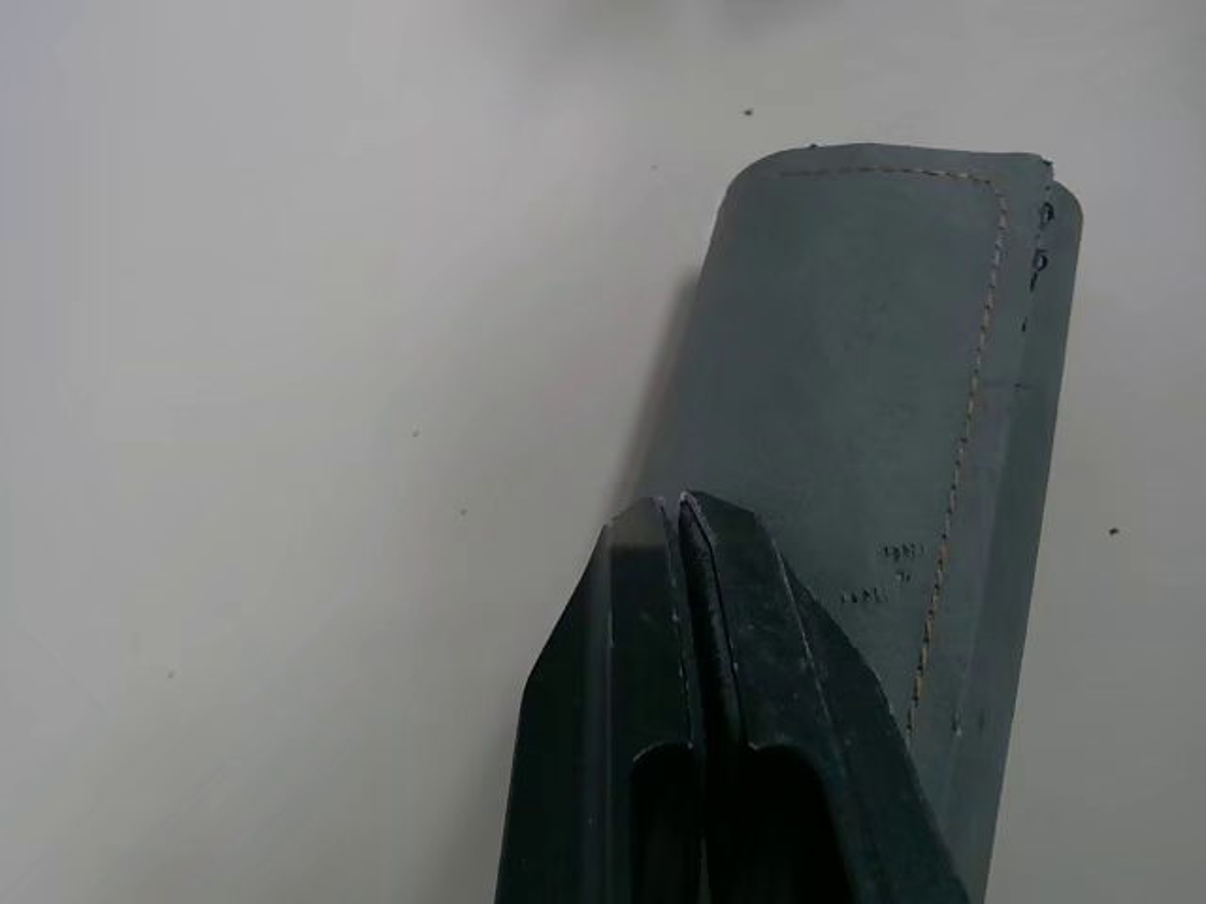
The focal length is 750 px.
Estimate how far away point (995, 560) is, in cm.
8.7
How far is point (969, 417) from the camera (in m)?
0.094
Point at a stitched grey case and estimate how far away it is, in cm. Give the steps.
Location: (863, 390)
Edges: (641, 472), (1038, 531)
Size in the image = sqrt((1038 - 641)**2 + (531 - 472)**2) = 401 px
True size ~ 5.3 cm
Depth = focal length * true size / size in the image = 750 * 5.3 / 401 = 9.9 cm
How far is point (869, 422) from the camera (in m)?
0.096
